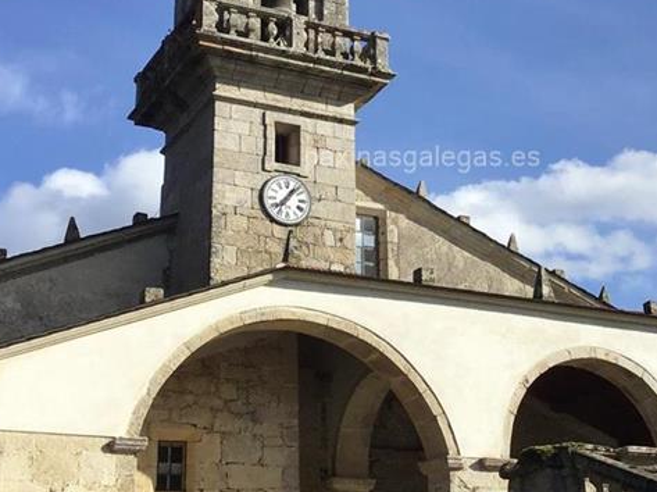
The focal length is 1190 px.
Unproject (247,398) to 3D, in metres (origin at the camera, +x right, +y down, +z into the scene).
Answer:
(-1.13, 2.16, 17.35)

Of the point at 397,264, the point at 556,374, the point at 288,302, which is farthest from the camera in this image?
the point at 397,264

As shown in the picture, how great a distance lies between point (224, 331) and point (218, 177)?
15.8 feet

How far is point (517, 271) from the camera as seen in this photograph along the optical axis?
2273cm

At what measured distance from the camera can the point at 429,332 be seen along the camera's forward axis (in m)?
15.3

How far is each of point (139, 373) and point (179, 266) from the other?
5.89 meters

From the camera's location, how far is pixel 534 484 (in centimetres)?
862

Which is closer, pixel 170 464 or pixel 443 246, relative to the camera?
pixel 170 464

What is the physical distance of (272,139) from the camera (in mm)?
19353

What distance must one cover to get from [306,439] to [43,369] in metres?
5.70

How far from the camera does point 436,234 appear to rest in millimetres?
22499

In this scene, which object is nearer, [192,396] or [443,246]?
[192,396]

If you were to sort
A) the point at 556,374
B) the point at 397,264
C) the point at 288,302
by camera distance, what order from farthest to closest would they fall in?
the point at 397,264 > the point at 556,374 > the point at 288,302

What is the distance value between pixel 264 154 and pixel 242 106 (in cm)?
88

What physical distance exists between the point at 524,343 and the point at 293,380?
3741mm

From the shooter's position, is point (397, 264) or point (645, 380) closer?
point (645, 380)

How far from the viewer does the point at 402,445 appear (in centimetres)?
1935

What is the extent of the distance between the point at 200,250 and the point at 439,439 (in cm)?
567

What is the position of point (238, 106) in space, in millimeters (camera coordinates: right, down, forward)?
(-1452, -2258, 19264)

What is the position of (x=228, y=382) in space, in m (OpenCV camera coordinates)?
(-1.41, 1.93, 17.31)

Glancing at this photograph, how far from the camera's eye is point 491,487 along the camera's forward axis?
14857mm

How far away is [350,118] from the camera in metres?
20.1

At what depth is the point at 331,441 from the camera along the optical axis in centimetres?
1814
